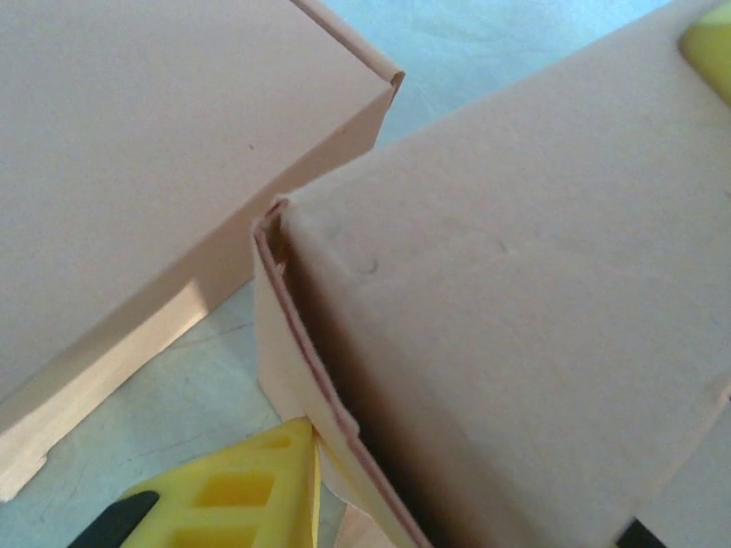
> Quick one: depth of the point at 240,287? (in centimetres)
About 14.2cm.
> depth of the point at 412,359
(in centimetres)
Roughly 6.0cm.
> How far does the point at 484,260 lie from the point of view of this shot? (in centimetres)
Close to 6.6cm.
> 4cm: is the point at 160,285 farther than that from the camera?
yes
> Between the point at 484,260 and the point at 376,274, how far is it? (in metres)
approx 0.016m
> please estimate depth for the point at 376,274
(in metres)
Around 0.065m.
